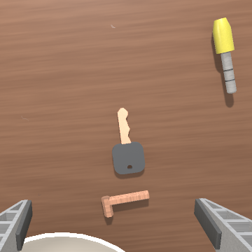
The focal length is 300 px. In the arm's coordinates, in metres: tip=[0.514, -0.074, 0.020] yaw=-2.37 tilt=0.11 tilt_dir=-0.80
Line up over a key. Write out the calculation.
Key: at (127, 149)
Spot straight below the gripper: (103, 152)
Error right in the picture: about 0.018 m
Error up in the picture: about 0.003 m
Picture right, in the arm's axes = (cos(yaw), sin(yaw)) = (cos(-2.37), sin(-2.37)) = (-0.717, -0.697)
Picture up, in the arm's axes = (-sin(yaw), cos(yaw)) = (0.697, -0.717)
Move = error right * picture right + error up * picture up = 0.018 * (-0.717, -0.697) + 0.003 * (0.697, -0.717) = (-0.011, -0.015) m
Target = tip + move = (0.514, -0.074) + (-0.011, -0.015) = (0.503, -0.089) m
Length of the move = sqrt((-0.011)^2 + (-0.015)^2) = 0.019 m
Lined up already (within 0.02 m)? 0.019 < 0.02, so yes
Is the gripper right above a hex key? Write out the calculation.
Hex key: at (122, 199)
Spot straight below the gripper: (103, 152)
Error right in the picture: about 0.015 m
Error up in the picture: about -0.037 m
Picture right, in the arm's axes = (cos(yaw), sin(yaw)) = (cos(-2.37), sin(-2.37)) = (-0.717, -0.697)
Picture up, in the arm's axes = (-sin(yaw), cos(yaw)) = (0.697, -0.717)
Move = error right * picture right + error up * picture up = 0.015 * (-0.717, -0.697) + (-0.037) * (0.697, -0.717) = (-0.037, 0.016) m
Target = tip + move = (0.514, -0.074) + (-0.037, 0.016) = (0.477, -0.058) m
Length of the move = sqrt((-0.037)^2 + 0.016^2) = 0.040 m
Lined up (within 0.02 m)? 0.040 >= 0.02, so no
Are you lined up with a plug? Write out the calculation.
Plug: at (224, 48)
Spot straight below the gripper: (103, 152)
Error right in the picture: about 0.085 m
Error up in the picture: about 0.077 m
Picture right, in the arm's axes = (cos(yaw), sin(yaw)) = (cos(-2.37), sin(-2.37)) = (-0.717, -0.697)
Picture up, in the arm's axes = (-sin(yaw), cos(yaw)) = (0.697, -0.717)
Move = error right * picture right + error up * picture up = 0.085 * (-0.717, -0.697) + 0.077 * (0.697, -0.717) = (-0.007, -0.114) m
Target = tip + move = (0.514, -0.074) + (-0.007, -0.114) = (0.507, -0.188) m
Length of the move = sqrt((-0.007)^2 + (-0.114)^2) = 0.114 m
Lined up (within 0.02 m)? 0.114 >= 0.02, so no
